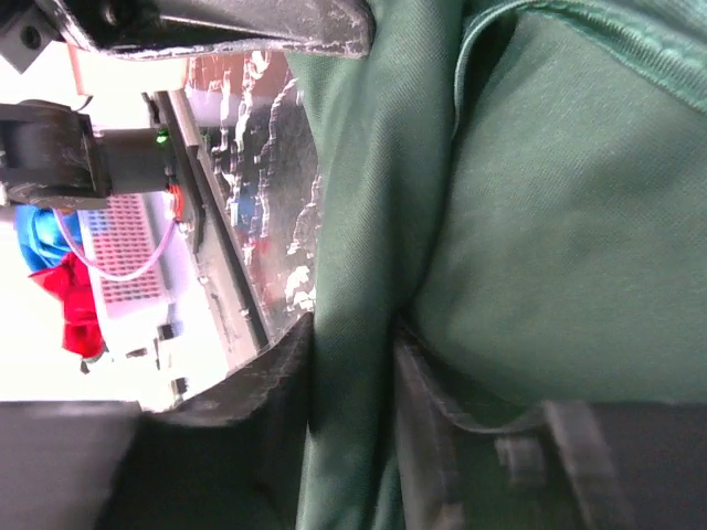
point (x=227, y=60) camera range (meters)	0.26
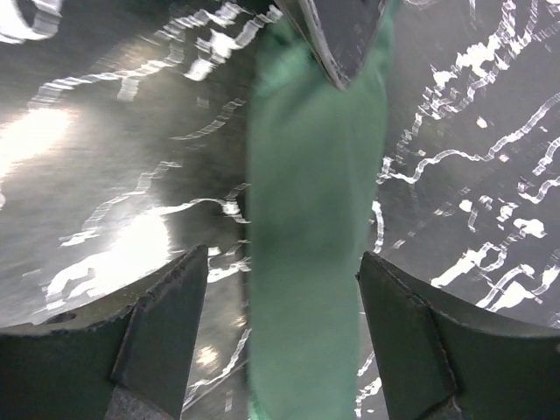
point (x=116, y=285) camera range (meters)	0.18
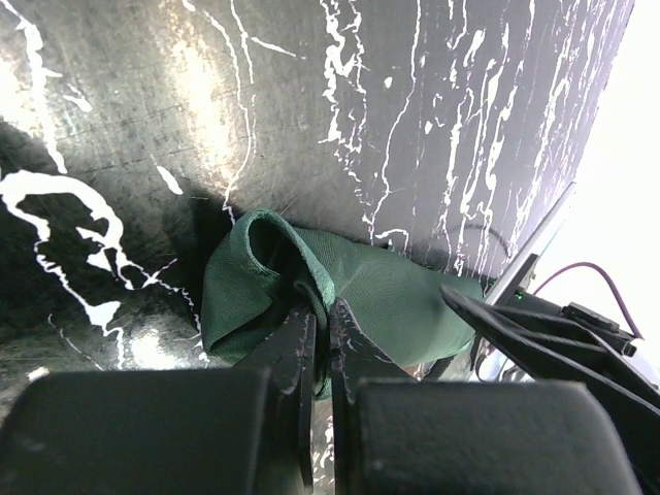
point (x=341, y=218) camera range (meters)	0.18
